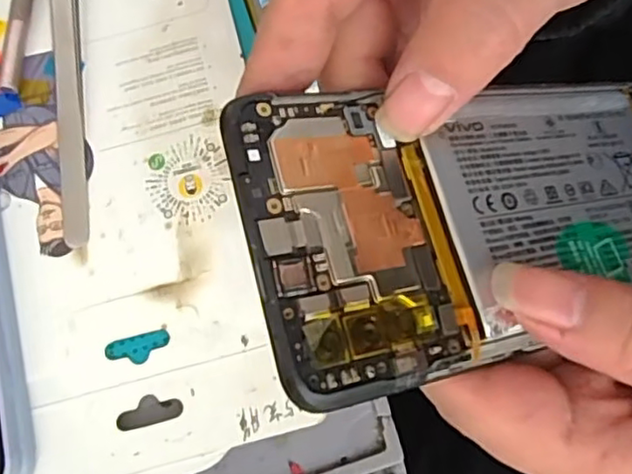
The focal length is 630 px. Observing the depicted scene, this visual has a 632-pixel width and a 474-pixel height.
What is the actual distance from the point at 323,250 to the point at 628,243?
0.308 feet

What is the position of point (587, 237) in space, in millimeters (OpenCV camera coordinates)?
(74, 0, 173)

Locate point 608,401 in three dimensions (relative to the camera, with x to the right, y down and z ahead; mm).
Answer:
(70, 39, 156)

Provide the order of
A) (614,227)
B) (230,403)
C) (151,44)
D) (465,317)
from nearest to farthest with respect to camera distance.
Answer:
(465,317) → (614,227) → (230,403) → (151,44)

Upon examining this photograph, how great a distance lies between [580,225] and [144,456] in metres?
0.15

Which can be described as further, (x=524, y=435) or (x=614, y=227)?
(x=614, y=227)

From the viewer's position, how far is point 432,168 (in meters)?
0.16

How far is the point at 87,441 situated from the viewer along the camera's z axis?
0.21 metres

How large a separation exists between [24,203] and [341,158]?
136 mm

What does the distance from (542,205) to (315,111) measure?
0.219 feet

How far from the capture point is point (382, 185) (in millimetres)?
154

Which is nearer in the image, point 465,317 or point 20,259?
point 465,317

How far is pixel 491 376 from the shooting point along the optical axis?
0.503 ft

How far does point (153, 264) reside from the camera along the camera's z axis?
223 millimetres

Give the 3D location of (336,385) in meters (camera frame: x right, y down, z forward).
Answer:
(0.004, 0.030, 0.132)

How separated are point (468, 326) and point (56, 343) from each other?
0.14 metres

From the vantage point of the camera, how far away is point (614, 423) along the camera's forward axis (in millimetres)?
152

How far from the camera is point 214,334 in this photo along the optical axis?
218mm

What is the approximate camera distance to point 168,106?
234 millimetres

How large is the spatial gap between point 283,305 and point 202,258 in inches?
3.74

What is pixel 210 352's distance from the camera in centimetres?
21.7

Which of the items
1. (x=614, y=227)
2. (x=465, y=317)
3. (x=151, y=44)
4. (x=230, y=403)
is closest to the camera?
(x=465, y=317)

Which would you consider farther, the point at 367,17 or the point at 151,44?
the point at 151,44
